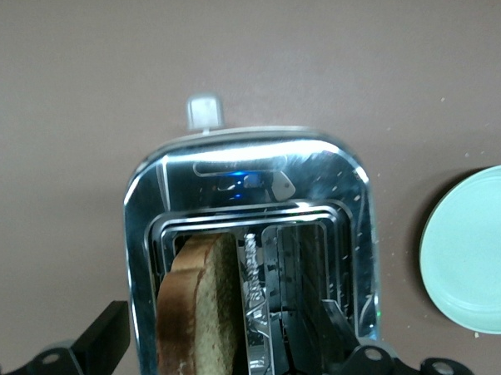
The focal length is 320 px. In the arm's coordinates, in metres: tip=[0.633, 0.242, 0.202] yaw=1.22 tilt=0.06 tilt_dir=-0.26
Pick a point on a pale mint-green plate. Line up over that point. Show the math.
Pale mint-green plate: pixel (465, 238)
Spot straight below the gripper: (229, 267)
Gap right in the image ≈ 0.270 m
Gap up in the image ≈ -0.037 m (as if seen from straight overhead; perspective puts the point's pixel above the landing spot)
Image right, in the arm's axes = (cos(yaw), sin(yaw)) = (cos(1.22), sin(1.22)) = (0.344, 0.939)
Image up, in the arm's axes = (-sin(yaw), cos(yaw)) = (-0.939, 0.344)
Move = gap right × image right + gap up × image up = 0.270 × (0.344, 0.939) + (-0.037) × (-0.939, 0.344) = (0.128, 0.241) m
New position = tip + move = (0.633, 0.242) + (0.128, 0.241) = (0.761, 0.483) m
Distance to move = √(0.128² + 0.241²) = 0.273 m
Lined up to begin with (within 0.02 m)? 0.273 ≥ 0.02, so no
